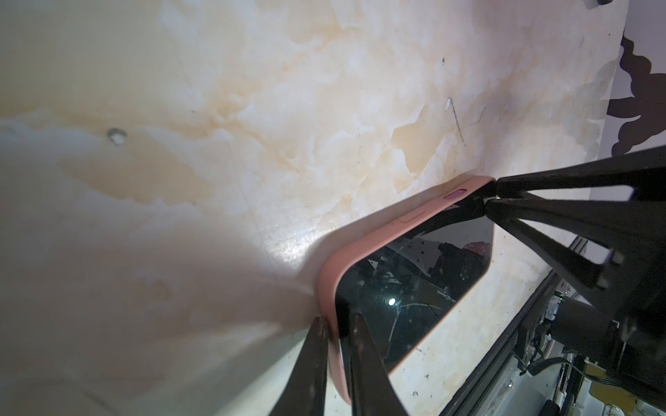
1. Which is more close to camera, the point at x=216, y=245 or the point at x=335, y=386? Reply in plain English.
That would be the point at x=216, y=245.
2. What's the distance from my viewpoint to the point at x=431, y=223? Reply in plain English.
That's 0.121 m.
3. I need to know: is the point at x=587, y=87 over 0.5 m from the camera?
no
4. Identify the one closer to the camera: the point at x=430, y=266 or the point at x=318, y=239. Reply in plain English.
I'd say the point at x=318, y=239.
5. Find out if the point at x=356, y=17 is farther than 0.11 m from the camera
no
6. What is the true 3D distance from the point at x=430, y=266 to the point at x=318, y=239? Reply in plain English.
Somewhere around 0.071 m.
